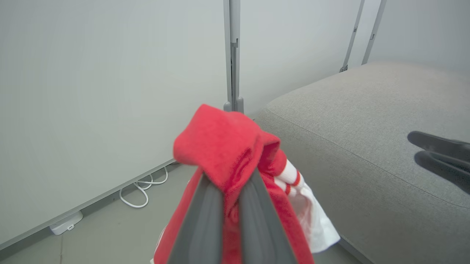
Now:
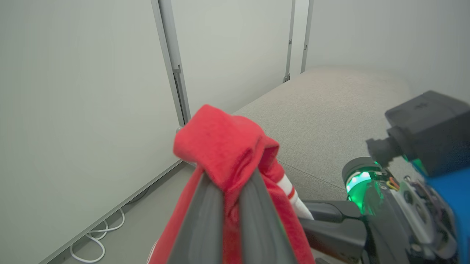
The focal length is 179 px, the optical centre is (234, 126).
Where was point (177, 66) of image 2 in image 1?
[235, 40]
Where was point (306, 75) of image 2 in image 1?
[369, 66]
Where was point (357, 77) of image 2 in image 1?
[434, 75]
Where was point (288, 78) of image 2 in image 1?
[346, 69]
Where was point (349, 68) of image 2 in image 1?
[423, 65]
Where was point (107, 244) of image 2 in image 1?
[151, 195]
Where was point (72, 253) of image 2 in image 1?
[121, 196]
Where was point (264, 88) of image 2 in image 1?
[317, 77]
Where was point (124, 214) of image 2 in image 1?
[167, 172]
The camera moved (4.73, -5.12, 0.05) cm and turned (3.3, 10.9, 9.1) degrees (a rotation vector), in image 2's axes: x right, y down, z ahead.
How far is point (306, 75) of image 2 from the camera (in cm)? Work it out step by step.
Match in image 1: (369, 66)
Lens distortion: small
With the camera's turn undone = (369, 66) rotated by (-3.3, -10.9, -9.1) degrees = (311, 67)
Parallax in y = 67 - 75 = -8 px, too small to triangulate
Depth: about 102.7 cm
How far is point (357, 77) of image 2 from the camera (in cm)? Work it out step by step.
Match in image 1: (434, 75)
Lens distortion: too large to triangulate
Depth: about 87.5 cm
